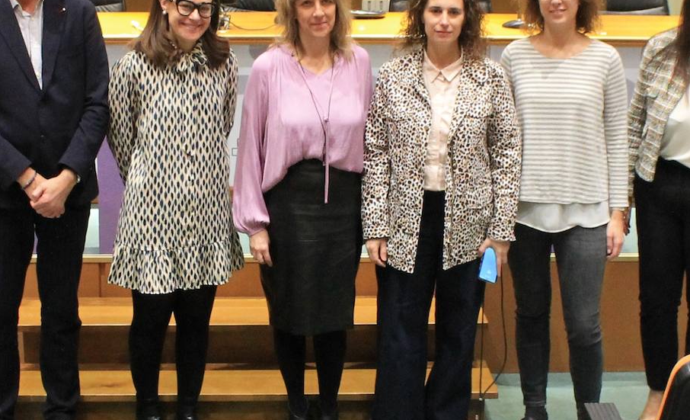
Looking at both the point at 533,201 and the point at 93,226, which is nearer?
the point at 533,201

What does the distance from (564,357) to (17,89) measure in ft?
7.01

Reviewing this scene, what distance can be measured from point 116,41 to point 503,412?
205 cm

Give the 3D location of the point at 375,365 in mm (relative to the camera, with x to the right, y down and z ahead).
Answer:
(102, 526, 3805)

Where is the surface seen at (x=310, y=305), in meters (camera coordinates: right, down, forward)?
(-0.10, 0.27, 3.18)

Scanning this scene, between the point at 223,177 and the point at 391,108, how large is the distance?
1.69 feet

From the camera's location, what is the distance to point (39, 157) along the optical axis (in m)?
3.07

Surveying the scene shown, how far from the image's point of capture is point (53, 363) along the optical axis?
3326 millimetres

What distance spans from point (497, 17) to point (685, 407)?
3737mm

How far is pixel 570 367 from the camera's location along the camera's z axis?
3.43 m

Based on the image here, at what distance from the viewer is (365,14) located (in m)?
5.21

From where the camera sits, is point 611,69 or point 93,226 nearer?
point 611,69

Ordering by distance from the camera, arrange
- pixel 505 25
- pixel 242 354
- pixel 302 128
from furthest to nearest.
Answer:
pixel 505 25, pixel 242 354, pixel 302 128

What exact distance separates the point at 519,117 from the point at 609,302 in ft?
3.58

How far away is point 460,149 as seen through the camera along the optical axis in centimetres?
309

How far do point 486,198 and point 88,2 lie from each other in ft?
4.13

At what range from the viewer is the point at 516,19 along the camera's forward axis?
204 inches

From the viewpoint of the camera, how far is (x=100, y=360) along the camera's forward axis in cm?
378

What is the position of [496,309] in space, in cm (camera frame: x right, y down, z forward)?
(54, 35, 397)

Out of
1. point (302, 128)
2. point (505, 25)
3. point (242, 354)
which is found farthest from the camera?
point (505, 25)

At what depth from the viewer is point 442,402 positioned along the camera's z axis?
3.40 m

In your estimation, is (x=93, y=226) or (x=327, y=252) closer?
(x=327, y=252)

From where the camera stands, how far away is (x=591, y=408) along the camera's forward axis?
2449 mm
